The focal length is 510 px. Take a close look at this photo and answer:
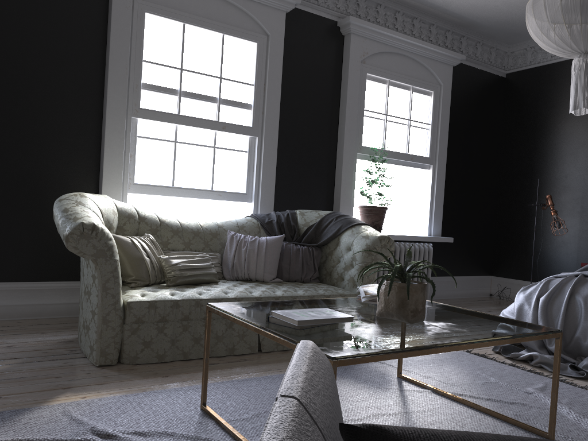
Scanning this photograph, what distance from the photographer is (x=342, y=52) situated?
6.26m

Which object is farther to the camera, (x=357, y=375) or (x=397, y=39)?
(x=397, y=39)

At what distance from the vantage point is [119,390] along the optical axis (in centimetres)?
288

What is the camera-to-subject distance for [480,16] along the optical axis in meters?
6.86

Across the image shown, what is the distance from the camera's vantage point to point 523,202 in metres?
7.67

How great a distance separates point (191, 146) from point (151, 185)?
0.59 metres

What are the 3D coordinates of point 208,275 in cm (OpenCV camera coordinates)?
(-70, 37, 420)

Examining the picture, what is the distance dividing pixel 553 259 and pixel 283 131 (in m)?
4.35

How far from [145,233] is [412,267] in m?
2.57

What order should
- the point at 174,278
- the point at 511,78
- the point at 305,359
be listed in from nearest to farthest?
the point at 305,359 < the point at 174,278 < the point at 511,78

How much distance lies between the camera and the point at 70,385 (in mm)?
2921

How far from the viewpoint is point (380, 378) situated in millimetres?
3414

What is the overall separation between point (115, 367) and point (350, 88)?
14.1ft

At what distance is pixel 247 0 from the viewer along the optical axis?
5.37m

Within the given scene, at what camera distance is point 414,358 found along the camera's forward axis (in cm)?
399

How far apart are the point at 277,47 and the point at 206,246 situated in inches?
95.9

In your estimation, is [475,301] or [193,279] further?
[475,301]

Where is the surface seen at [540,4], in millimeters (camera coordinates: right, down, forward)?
(1587, -1453, 3277)

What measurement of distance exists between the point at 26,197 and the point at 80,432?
2.86 metres

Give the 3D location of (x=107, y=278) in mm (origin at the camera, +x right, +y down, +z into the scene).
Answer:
(-1199, 309, 3276)

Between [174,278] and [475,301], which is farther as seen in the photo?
[475,301]

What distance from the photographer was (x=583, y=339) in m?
4.04

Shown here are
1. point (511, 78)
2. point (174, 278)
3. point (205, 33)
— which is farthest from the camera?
point (511, 78)
